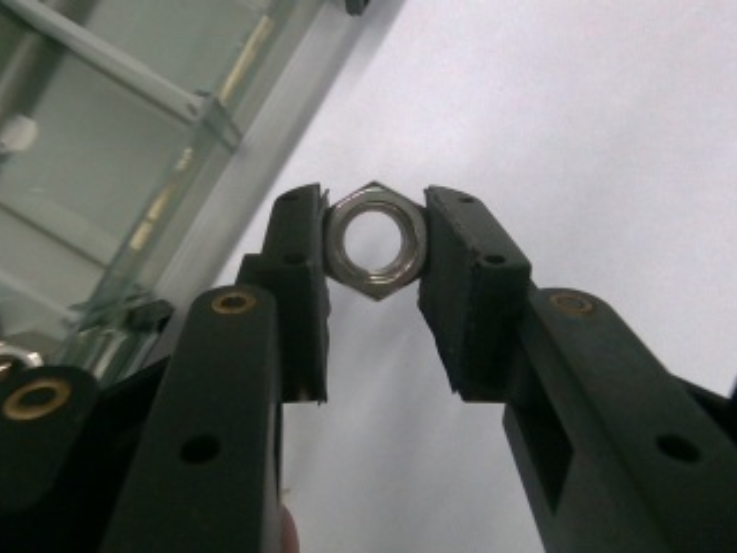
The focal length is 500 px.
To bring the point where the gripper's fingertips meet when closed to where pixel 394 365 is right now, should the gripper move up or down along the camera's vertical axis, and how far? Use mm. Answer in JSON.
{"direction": "down", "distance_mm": 30}

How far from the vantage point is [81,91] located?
5.18 inches

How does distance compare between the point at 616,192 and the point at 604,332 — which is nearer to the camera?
the point at 604,332

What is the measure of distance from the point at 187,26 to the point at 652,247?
5.68 inches

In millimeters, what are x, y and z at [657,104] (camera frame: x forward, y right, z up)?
(145, 82, 49)

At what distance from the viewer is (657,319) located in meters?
0.148

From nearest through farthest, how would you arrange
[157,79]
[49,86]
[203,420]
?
[203,420], [157,79], [49,86]

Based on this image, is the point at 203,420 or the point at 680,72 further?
the point at 680,72

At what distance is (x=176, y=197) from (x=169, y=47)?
0.058 m

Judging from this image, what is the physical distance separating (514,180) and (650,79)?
48 millimetres

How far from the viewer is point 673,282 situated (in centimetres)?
14.8

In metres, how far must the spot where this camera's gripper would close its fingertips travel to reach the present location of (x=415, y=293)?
0.037

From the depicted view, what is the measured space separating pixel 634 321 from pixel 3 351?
17.2 cm

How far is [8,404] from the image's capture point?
2.31 inches

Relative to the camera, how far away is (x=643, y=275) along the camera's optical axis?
0.482 ft

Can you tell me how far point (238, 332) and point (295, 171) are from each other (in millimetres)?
75

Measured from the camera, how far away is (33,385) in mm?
62

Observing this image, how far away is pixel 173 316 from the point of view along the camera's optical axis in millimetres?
134

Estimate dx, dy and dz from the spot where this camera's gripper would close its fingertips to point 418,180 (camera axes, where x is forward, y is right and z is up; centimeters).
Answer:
(3.2, 1.4, 2.2)

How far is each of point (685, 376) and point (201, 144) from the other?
0.481 feet

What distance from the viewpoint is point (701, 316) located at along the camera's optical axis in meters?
0.149

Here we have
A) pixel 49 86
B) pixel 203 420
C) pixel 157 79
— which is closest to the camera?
pixel 203 420

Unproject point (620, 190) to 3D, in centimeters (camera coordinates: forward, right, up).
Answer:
(14.5, 7.2, 2.5)

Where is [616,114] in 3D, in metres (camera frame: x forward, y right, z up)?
(0.144, 0.070, 0.046)

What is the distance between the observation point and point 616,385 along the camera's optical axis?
64 millimetres

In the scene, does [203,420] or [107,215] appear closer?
[203,420]

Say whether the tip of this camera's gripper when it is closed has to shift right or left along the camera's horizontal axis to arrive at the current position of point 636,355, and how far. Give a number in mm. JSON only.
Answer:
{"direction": "right", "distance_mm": 37}
